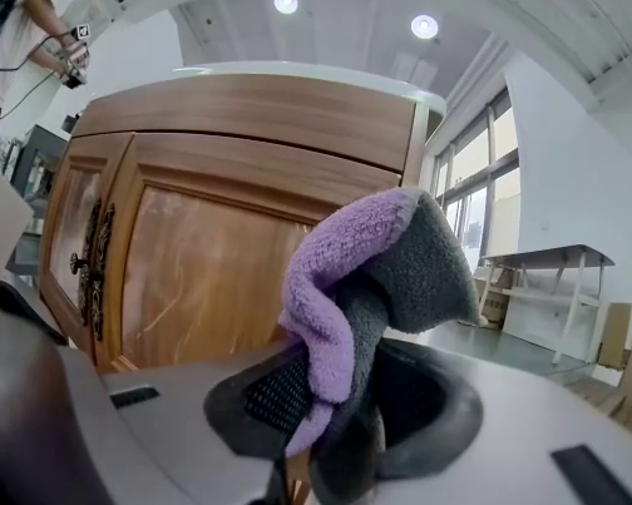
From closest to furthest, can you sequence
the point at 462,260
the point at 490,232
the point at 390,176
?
the point at 462,260 → the point at 390,176 → the point at 490,232

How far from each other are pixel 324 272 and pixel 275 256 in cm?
6.3

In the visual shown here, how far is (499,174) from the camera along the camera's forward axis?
221.6 centimetres

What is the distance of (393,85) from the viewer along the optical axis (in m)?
0.119

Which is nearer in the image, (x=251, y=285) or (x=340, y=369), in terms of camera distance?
(x=340, y=369)

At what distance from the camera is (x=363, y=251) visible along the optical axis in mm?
67

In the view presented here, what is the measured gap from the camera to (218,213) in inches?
5.27

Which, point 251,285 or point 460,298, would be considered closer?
point 460,298

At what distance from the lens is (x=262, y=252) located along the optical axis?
12.9 centimetres

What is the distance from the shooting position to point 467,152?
10.620 feet

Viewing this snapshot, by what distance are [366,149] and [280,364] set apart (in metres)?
0.136

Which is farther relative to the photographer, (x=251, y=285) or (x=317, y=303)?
(x=251, y=285)

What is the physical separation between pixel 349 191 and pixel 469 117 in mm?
5544

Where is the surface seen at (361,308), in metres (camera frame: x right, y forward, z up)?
(0.020, 0.083, -0.026)

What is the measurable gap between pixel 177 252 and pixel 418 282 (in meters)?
0.167

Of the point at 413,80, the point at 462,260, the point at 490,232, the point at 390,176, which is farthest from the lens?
the point at 413,80

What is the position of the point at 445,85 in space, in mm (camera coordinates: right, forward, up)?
(2817, 2789, 3860)

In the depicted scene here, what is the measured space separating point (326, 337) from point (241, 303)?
79 mm

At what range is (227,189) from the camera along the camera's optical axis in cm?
13.1

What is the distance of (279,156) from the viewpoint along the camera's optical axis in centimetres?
12.5

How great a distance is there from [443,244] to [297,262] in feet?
0.191

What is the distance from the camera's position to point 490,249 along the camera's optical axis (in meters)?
2.265

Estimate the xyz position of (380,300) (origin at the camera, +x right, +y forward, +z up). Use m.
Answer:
(0.030, 0.085, -0.023)
